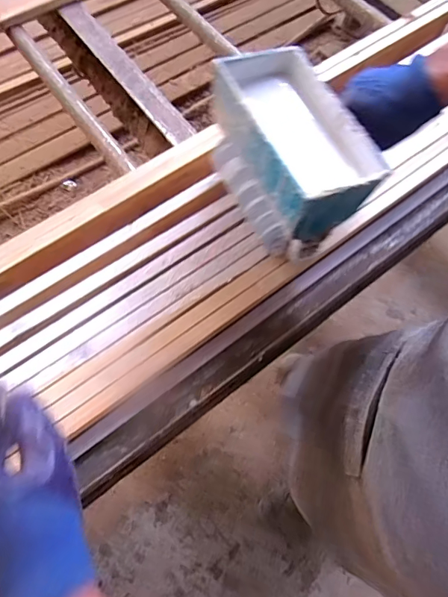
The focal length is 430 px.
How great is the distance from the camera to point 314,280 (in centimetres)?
54.9

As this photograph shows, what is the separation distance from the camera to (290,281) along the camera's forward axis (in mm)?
528

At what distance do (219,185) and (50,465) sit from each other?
0.365 m

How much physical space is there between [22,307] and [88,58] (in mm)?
645

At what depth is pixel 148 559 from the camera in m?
1.236

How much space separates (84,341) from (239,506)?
980mm

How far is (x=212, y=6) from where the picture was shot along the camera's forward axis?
202.3 cm

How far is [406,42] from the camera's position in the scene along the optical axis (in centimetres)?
67.3

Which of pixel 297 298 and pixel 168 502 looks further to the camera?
pixel 168 502

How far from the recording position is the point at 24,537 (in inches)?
11.37

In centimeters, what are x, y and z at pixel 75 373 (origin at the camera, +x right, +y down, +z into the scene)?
(-15.8, 7.3, 46.5)

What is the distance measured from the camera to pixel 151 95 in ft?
2.350

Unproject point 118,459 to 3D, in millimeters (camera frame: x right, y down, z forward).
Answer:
(-115, 166, 486)

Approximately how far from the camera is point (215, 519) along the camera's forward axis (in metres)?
1.274

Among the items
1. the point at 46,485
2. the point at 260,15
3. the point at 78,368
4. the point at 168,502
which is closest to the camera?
the point at 46,485

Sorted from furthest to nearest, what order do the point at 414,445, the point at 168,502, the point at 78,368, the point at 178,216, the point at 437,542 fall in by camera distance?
the point at 168,502
the point at 178,216
the point at 78,368
the point at 414,445
the point at 437,542

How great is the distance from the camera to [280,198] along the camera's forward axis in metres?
0.403

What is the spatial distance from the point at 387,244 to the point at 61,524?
19.41 inches

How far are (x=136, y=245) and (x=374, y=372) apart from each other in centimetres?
35.7

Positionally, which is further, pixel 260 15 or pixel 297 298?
pixel 260 15

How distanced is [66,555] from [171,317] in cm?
24.9

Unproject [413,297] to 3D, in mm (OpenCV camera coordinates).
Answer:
(688, -24, 1583)
